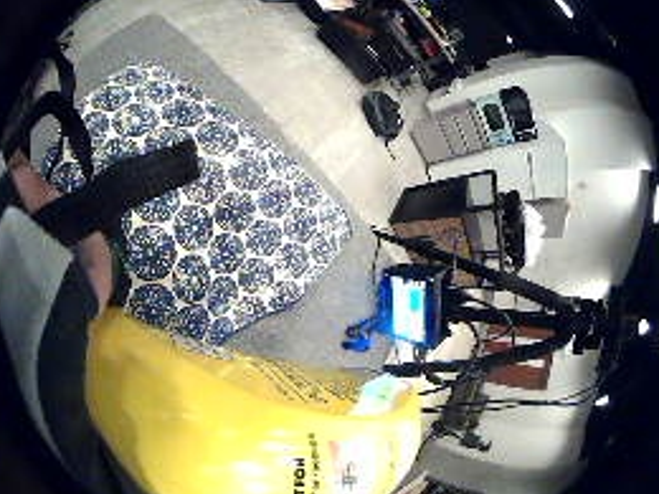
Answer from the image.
Query: How distant is the spot at (204,285) from the spot at (353,330)? Give it in millimetres.
Result: 220 mm.
Query: In terms of distance from the camera, does the spot at (231,117) exceed the spot at (252,112)?
Result: No.
Query: How far is the spot at (394,125) from where the picture was taken? Give it in millimetres.
Result: 1226 mm.
Query: i need the depth for the spot at (204,285)
Give it in millimetres.
Result: 144 mm.
Query: Tell which is farther away: the spot at (381,143) or the spot at (353,330).
Result: The spot at (381,143).
Query: Where along the depth axis is the spot at (259,203), counting from the camera? Give it in millimetres.
Result: 177 mm.
